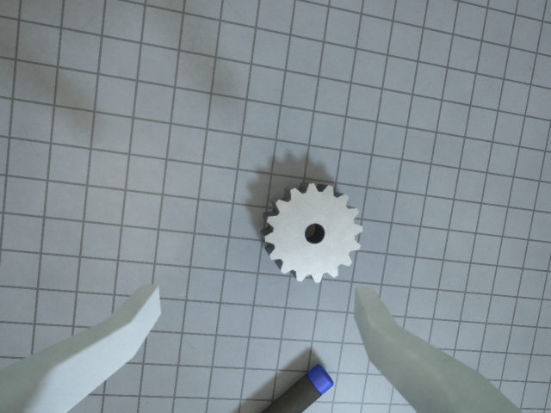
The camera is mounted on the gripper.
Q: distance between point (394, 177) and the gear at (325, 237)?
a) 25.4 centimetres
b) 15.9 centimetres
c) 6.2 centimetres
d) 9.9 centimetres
c)
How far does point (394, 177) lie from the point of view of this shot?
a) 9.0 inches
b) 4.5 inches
a)
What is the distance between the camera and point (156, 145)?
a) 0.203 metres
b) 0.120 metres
a)
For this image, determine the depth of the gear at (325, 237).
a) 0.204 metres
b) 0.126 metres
a)
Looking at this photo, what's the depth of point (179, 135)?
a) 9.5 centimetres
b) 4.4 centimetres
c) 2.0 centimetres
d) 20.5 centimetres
d)
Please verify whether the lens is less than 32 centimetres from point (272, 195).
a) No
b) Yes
b)
